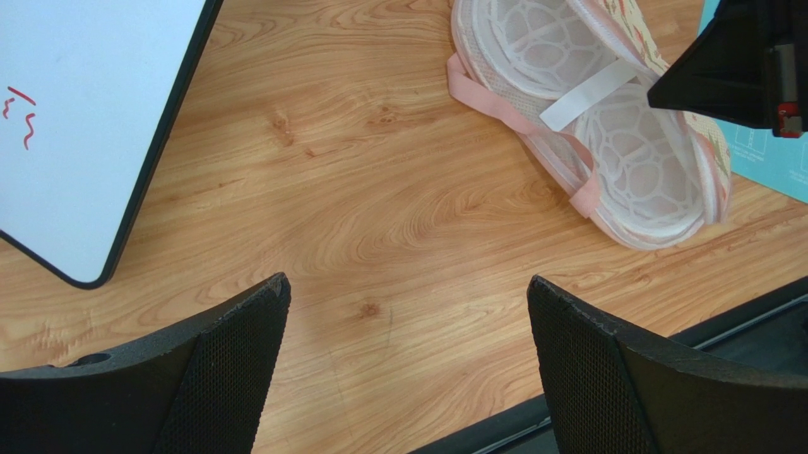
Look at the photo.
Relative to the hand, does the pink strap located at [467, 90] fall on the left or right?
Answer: Hmm, right.
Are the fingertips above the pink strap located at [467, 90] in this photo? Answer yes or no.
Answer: No.
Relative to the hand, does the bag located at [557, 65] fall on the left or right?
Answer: Hmm, right.
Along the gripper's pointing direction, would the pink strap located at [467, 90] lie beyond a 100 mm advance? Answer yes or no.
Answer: yes
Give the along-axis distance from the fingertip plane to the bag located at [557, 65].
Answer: Close to 25.5 cm.
